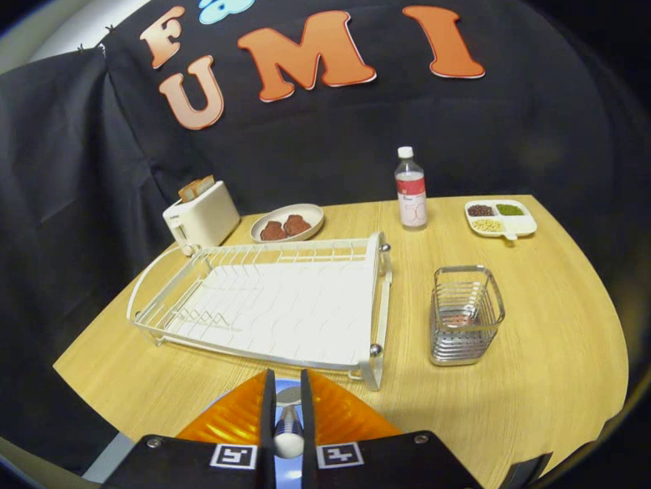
Operator: As seen in the photo, which lies farther from the camera: the cream toaster located at (200, 216) or the divided white dish located at (500, 218)?
Robot: The cream toaster
Operator: Can you tell me whether the surface at (444, 145) or the surface at (408, 323) is closer to the camera?
Robot: The surface at (408, 323)
Operator: ok so the surface at (289, 338) and the surface at (161, 100), which one is further away from the camera in this shot
Robot: The surface at (161, 100)
Operator: Range to the surface at (189, 350)?
Robot: 0.352 m
Operator: I'd like the distance from the camera to the surface at (290, 353).
Robot: 0.325 m
